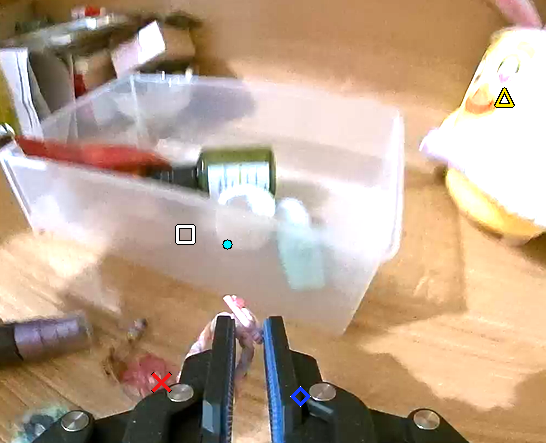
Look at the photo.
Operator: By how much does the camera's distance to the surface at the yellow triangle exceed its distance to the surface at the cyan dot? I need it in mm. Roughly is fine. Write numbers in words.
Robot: Twenty-nine millimetres
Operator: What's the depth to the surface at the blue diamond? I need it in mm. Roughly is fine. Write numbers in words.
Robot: Seventy-three millimetres
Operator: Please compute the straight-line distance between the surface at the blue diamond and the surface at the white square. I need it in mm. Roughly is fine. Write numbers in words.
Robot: One hundred ten millimetres
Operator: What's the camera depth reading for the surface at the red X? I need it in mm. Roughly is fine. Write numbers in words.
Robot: One hundred fifty millimetres
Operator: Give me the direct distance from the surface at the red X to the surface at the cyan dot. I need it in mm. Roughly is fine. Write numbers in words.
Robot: Seventy-nine millimetres
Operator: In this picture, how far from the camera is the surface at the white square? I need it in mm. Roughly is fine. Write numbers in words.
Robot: One hundred sixty-five millimetres
